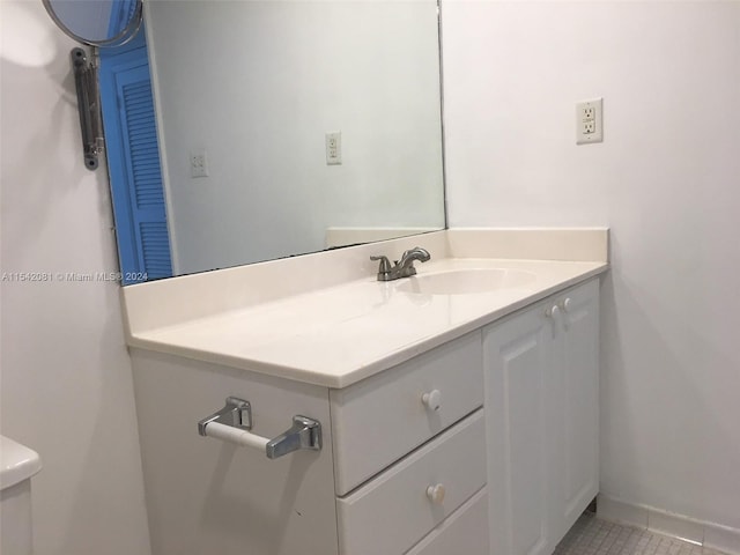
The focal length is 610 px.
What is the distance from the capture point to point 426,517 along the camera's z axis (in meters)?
1.00

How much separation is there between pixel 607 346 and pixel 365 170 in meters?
0.89

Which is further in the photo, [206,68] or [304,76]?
[304,76]

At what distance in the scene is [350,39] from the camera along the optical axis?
6.10 ft

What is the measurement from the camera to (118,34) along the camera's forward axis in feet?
3.54

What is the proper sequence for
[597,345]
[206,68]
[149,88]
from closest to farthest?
[149,88]
[206,68]
[597,345]

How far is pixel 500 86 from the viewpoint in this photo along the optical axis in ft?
5.99

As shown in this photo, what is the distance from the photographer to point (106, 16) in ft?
3.48

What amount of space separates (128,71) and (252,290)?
505 millimetres

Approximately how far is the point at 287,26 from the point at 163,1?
53 cm

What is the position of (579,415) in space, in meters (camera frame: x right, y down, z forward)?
(0.57, 0.37, 1.63)

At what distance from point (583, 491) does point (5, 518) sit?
1.43 meters

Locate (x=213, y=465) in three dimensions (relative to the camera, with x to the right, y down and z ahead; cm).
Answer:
(-27, 32, 103)

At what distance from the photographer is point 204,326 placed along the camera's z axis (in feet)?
3.83

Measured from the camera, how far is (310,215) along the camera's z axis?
5.59 ft

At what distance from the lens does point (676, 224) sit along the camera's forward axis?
5.21 feet

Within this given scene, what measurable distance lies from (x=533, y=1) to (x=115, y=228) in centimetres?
133

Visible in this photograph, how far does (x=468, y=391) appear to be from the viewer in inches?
43.8

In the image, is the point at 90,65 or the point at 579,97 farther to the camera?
the point at 579,97

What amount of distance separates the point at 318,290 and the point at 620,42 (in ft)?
3.40

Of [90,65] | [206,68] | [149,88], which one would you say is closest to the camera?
[90,65]

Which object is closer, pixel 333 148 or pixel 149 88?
pixel 149 88

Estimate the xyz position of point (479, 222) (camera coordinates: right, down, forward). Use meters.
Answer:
(0.35, -0.18, 1.94)
